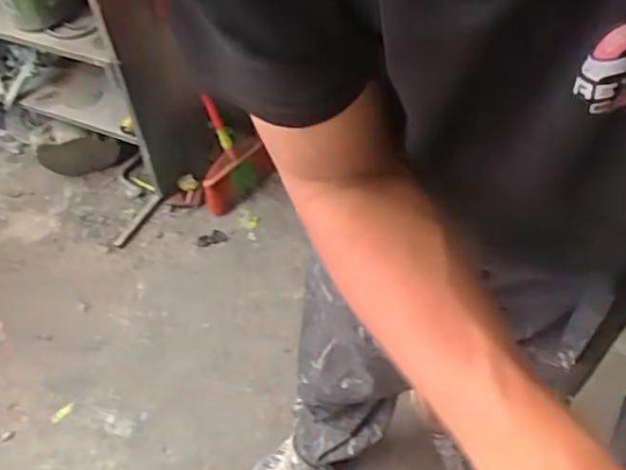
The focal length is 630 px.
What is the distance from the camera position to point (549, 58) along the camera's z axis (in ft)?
0.876

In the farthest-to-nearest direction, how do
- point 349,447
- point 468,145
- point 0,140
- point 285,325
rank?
point 0,140
point 285,325
point 349,447
point 468,145

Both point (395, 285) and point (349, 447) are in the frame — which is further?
point (349, 447)

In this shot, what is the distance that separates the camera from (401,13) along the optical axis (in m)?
0.254

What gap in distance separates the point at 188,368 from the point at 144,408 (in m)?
0.131

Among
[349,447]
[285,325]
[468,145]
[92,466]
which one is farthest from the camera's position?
[285,325]

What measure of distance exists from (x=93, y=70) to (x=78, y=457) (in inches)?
34.11

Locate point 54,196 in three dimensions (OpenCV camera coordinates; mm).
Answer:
(-682, -102, 1634)

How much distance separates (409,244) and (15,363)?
1336mm

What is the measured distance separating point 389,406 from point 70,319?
2.642 feet

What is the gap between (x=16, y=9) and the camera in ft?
3.917

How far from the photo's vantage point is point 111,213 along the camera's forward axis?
1.711 meters

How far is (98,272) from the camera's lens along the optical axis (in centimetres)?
157.3

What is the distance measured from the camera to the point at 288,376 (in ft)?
4.649

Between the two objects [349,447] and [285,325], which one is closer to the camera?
[349,447]

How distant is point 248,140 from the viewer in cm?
162.9

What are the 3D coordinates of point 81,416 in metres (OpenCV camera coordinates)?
(-0.510, 0.400, 1.385)

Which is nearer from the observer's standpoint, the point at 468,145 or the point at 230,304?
the point at 468,145

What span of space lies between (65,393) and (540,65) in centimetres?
138.7

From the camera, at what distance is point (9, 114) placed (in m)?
1.674

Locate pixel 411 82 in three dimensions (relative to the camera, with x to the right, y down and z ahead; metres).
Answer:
(0.046, -0.072, 0.297)

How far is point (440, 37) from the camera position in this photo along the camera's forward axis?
0.257 m

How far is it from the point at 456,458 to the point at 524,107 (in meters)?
1.091
